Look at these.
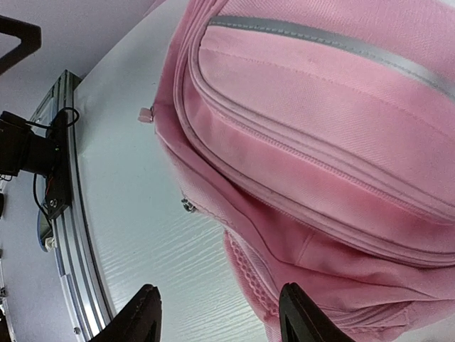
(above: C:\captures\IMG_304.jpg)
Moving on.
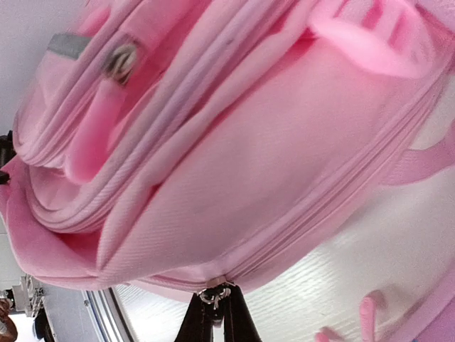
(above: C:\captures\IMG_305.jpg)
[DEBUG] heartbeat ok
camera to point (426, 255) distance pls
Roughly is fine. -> 10 cm
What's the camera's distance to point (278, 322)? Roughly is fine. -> 15 cm
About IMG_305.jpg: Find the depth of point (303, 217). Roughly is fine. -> 9 cm
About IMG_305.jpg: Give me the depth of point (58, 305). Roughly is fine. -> 45 cm
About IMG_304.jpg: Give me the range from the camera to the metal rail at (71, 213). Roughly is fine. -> 31 cm
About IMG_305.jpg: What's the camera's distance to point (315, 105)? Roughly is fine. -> 9 cm
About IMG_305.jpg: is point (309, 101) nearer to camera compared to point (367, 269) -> yes
